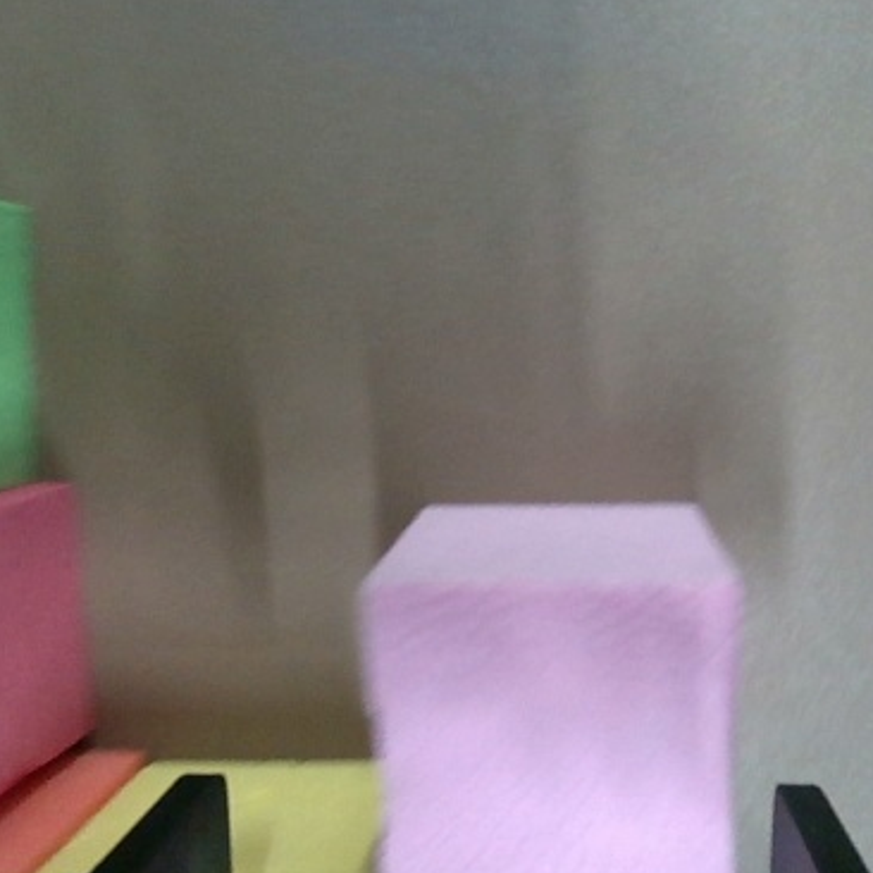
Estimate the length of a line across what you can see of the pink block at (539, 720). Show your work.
True span ≈ 5.6 cm
Edges: (373, 720), (731, 720)
Span in the image = 731 - 373 = 358 px
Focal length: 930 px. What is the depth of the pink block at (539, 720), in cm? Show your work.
Distance = focal length · true span / span in the image = 930 · 5.6 / 358 = 14.5 cm
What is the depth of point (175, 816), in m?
0.134
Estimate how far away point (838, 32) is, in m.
0.183
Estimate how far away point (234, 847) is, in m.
0.181
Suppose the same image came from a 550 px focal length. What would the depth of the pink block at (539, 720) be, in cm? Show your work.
Distance = focal length · true span / span in the image = 550 · 5.6 / 358 = 8.6 cm
